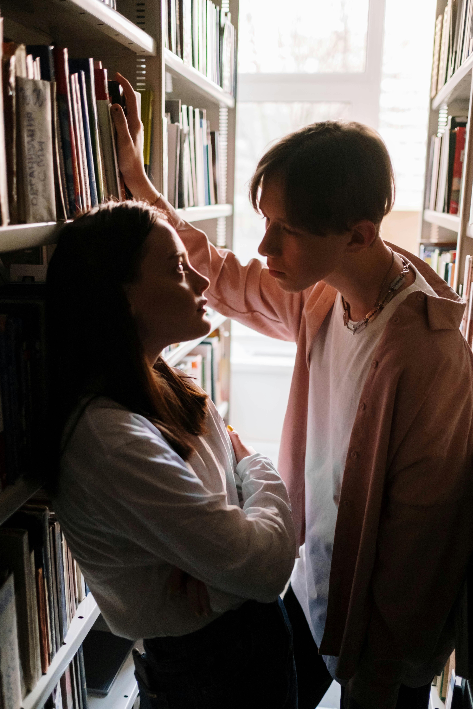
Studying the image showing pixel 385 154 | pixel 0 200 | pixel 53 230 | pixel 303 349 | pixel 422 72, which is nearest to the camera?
pixel 0 200

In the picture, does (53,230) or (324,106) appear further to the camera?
(324,106)

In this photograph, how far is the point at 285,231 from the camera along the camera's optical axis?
3.44 feet

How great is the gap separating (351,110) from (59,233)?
2.74 metres

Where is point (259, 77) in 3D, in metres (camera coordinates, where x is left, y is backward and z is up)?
(-0.13, -3.20, 1.61)

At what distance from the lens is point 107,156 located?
1.11 metres

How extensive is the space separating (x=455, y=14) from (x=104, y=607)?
227 centimetres

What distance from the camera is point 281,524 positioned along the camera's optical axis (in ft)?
2.99

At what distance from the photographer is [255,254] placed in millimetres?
3491

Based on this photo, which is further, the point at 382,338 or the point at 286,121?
the point at 286,121

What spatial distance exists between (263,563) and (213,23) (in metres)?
1.89

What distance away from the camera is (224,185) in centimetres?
240

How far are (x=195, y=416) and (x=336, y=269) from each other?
401 mm

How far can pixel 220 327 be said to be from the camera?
259 centimetres

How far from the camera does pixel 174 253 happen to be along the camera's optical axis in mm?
931

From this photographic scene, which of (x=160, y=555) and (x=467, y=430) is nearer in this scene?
(x=160, y=555)

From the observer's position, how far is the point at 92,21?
1049mm

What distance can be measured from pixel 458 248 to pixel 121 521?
1.29 metres

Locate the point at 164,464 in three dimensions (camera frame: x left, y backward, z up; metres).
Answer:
(0.10, -0.76, -0.15)

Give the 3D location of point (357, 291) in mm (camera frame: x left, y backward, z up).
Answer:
(-243, -1100, 126)

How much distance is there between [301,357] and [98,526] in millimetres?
652

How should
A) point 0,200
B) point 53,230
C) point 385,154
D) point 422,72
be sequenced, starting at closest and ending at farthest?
point 0,200 → point 53,230 → point 385,154 → point 422,72

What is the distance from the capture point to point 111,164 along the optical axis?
112cm
